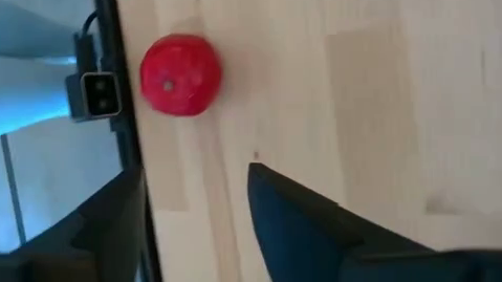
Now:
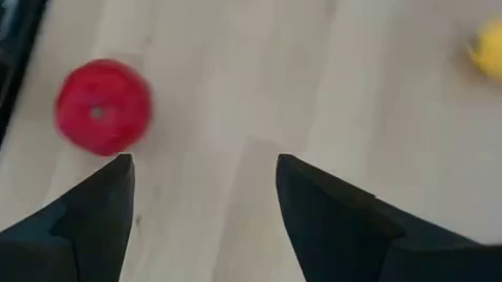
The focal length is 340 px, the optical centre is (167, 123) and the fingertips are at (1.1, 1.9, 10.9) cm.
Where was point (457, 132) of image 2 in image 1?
out of view
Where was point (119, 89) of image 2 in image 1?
[180, 58]
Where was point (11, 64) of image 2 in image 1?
[113, 73]
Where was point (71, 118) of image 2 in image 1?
[156, 98]
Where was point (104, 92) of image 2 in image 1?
[168, 67]
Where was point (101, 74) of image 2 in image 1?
[162, 53]
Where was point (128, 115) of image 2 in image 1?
[198, 74]
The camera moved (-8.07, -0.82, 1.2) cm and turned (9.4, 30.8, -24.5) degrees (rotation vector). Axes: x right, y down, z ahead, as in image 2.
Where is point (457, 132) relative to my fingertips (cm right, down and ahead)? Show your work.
Match in image 1: out of view, so can't triangulate
Depth ≈ 26.5 cm
Right of the camera ≈ 23.0 cm
Down from the camera ≈ 0.8 cm
Offset = (right, down, depth) - fingertips = (23.0, 0.8, 26.5) - (1.1, 1.9, 10.9) = (21.9, -1.1, 15.6) cm
Is that point where the fingertips would close? no
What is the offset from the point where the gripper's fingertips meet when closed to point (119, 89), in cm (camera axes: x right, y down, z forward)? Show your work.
Match in image 1: (180, 58)
Lens distortion: small
Without the rotation = (180, 58) rotated by (-9.4, -30.8, 24.5) degrees = (7, 80)
Parallax in x = 7 - 119 = -112 px
Pixels from centre = 7 - 167 = -160 px
Depth = (focal length * move right - pixels from centre * move ahead) / parallax = (340 * (-8.07) - (-160) * 1.2) / (-112) = (-2743.8 - (-192)) / (-112) = -2551.8 / (-112) = 22.8 cm
Right of the camera = (x - centre x) * depth / focal length = (119 - 167) * 22.8 / 340 = -3.2 cm
Down from the camera = (y - centre y) * depth / focal length = (89 - 123) * 22.8 / 340 = -2.3 cm
Offset = (right, down, depth) - fingertips = (-3.2, -2.3, 22.8) - (1.1, 1.9, 10.9) = (-4.3, -4.2, 11.9) cm
Is that point where the fingertips would close? no
